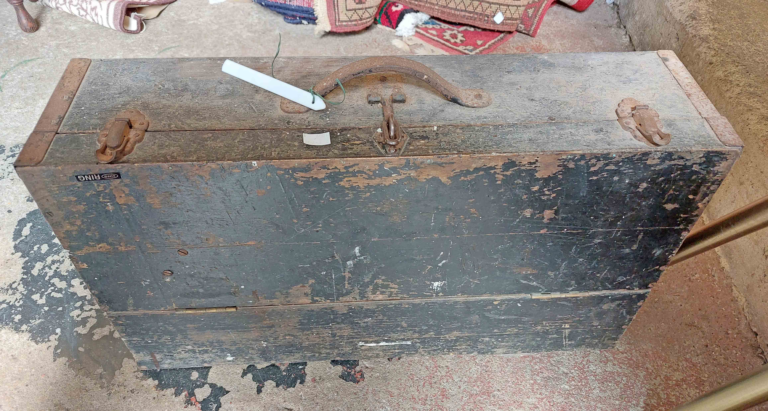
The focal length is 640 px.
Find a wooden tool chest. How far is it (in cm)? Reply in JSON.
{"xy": [376, 201], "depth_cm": 67.2}
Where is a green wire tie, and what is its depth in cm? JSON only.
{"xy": [312, 88], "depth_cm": 71.4}
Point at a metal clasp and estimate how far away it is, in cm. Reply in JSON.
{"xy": [389, 124], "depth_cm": 65.2}
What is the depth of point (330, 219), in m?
0.68
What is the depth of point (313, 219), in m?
0.68
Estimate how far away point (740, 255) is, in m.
0.96
